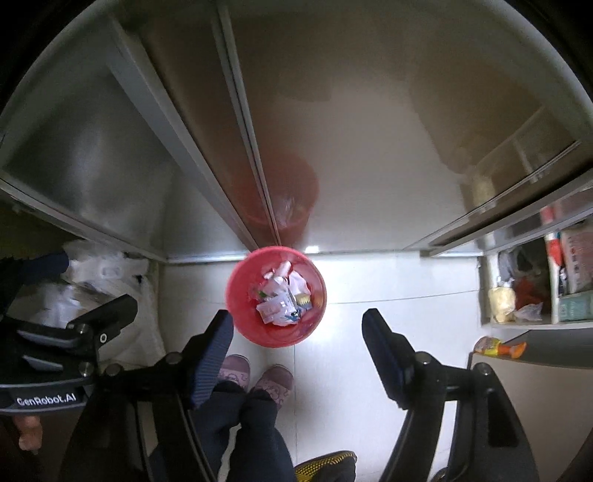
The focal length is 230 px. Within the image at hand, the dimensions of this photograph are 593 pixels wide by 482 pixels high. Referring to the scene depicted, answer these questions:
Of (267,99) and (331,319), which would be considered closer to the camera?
(267,99)

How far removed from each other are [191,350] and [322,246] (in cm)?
52.9

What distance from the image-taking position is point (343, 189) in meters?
0.280

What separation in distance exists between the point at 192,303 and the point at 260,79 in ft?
2.259

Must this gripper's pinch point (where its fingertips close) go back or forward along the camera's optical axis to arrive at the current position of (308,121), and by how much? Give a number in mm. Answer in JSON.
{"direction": "forward", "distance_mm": 25}

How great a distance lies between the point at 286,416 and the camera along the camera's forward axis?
0.595 metres

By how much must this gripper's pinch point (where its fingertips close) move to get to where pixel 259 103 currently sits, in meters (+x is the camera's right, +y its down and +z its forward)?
(-0.028, -0.142, 0.003)

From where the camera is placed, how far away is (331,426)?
587mm

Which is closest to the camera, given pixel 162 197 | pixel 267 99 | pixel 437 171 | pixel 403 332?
pixel 267 99

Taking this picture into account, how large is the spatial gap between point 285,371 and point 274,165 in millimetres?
606

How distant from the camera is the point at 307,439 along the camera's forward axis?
1.886 feet

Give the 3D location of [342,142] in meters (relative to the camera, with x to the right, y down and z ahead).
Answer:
(0.040, -0.099, 0.183)

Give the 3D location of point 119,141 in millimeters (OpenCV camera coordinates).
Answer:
(-154, -97, 132)

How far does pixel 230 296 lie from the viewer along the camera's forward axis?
0.467 meters

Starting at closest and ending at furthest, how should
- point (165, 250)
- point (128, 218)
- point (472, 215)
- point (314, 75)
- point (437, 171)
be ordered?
point (314, 75) → point (437, 171) → point (128, 218) → point (472, 215) → point (165, 250)

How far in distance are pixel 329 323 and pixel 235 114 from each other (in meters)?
0.627

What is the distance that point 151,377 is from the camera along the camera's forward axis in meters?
0.063

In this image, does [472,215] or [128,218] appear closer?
[128,218]

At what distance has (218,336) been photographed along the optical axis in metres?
0.095

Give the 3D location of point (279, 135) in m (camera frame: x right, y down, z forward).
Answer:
(-0.016, -0.099, 0.171)

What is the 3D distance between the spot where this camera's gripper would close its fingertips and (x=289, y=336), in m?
0.414

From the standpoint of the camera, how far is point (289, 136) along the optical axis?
0.173 meters

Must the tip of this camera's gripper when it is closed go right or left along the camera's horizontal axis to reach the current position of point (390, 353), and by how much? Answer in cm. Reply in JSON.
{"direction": "right", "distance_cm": 3.6}

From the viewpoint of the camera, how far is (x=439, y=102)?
11.7cm

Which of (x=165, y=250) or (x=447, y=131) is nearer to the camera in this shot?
(x=447, y=131)

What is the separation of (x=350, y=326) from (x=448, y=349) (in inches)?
16.39

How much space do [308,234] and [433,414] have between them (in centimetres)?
44.4
